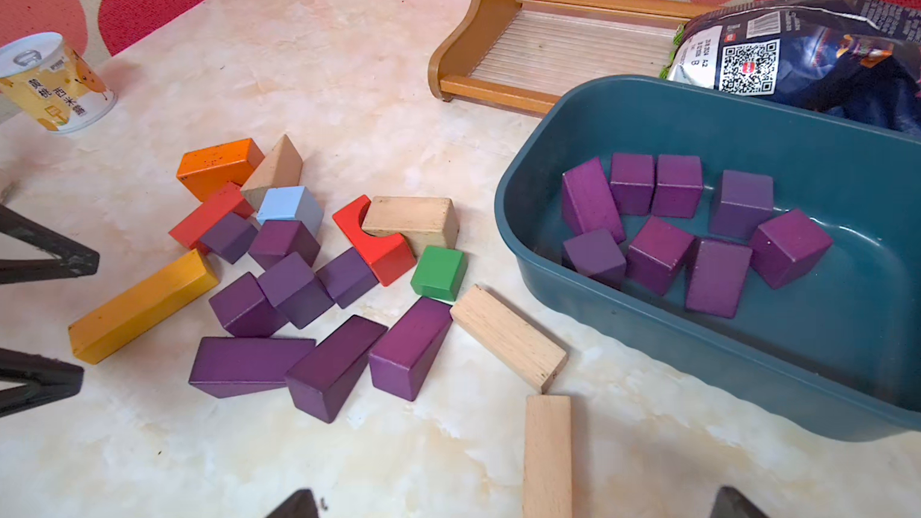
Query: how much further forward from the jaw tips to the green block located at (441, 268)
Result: Around 7.4 inches to go.
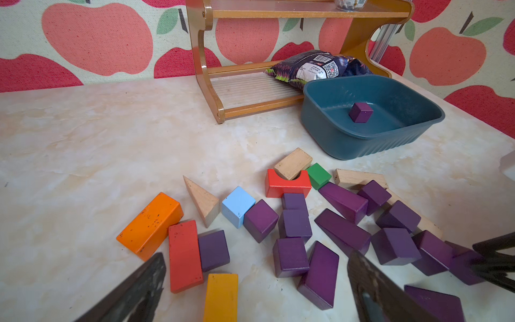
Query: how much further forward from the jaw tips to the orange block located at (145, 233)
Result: Around 2.7 inches to go.
